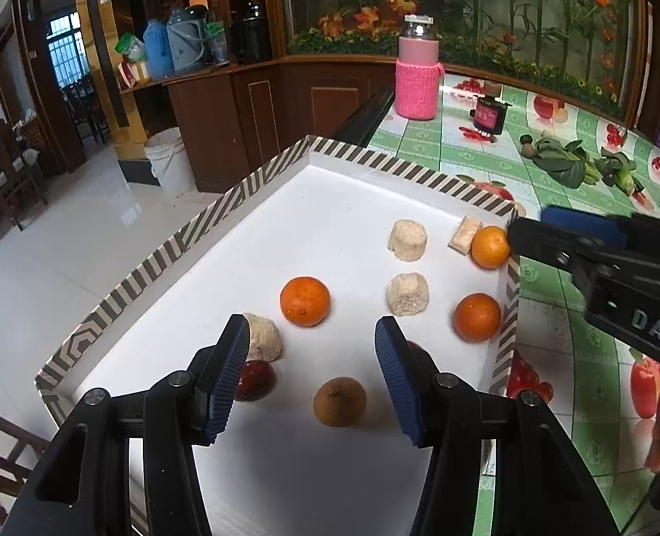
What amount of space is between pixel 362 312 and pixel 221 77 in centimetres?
135.8

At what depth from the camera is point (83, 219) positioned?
1585mm

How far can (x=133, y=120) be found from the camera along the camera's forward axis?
4.747ft

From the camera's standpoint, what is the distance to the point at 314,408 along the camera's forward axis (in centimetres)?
13.9

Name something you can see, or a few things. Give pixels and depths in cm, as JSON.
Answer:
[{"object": "mandarin", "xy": [304, 300], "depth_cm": 17.2}, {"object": "pale wedge", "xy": [464, 235], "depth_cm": 22.6}, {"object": "brown round fruit", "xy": [340, 402], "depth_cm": 13.3}, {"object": "white tray", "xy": [338, 207], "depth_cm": 26.8}, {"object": "red jujube", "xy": [255, 380], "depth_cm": 14.9}]

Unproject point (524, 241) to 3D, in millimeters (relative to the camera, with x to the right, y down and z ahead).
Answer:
(95, -11, 122)

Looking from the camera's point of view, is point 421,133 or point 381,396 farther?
point 421,133

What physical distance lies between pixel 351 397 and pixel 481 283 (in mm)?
143

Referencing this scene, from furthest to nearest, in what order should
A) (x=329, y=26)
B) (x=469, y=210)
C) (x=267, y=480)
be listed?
(x=329, y=26) > (x=469, y=210) > (x=267, y=480)

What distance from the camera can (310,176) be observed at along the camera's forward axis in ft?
0.99

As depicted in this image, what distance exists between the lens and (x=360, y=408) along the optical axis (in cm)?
13.6

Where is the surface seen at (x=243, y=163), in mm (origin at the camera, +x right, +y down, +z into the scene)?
(-452, -544, 1446)

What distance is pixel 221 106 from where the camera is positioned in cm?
120.5

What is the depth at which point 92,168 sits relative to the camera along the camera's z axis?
2.19 m

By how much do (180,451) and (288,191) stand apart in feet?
0.84

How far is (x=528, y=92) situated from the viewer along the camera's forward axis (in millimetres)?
452

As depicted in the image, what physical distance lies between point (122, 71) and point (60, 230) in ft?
4.17

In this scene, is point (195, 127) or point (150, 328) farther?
point (195, 127)
